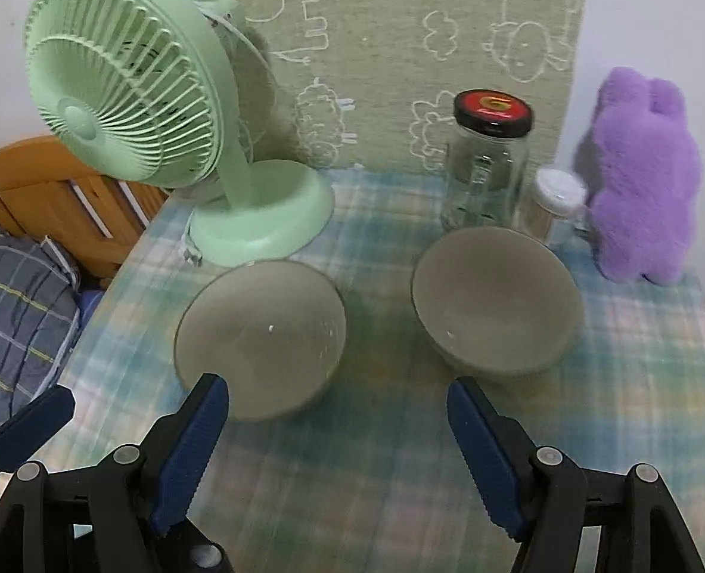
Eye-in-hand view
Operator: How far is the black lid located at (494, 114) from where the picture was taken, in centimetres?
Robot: 25.8
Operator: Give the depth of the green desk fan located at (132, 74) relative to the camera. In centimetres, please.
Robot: 15.9
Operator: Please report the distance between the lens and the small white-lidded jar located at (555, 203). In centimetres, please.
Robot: 29.8
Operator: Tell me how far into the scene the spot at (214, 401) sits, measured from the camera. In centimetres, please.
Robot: 10.0
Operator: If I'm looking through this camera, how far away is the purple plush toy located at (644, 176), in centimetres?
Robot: 25.2
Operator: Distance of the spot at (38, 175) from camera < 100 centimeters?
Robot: yep
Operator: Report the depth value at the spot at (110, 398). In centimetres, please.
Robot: 28.2
